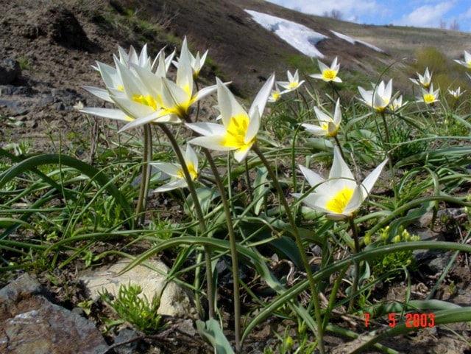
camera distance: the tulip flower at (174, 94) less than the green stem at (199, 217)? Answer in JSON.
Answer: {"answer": true}
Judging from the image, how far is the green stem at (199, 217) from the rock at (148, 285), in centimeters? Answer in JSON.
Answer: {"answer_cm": 10.2}
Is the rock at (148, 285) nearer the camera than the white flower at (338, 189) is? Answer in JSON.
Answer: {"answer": false}
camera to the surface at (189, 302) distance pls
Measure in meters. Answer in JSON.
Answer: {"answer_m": 0.565}
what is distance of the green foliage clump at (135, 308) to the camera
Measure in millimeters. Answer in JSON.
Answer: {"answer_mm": 523}
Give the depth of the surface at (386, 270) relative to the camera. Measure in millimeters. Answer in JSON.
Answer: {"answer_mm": 609}
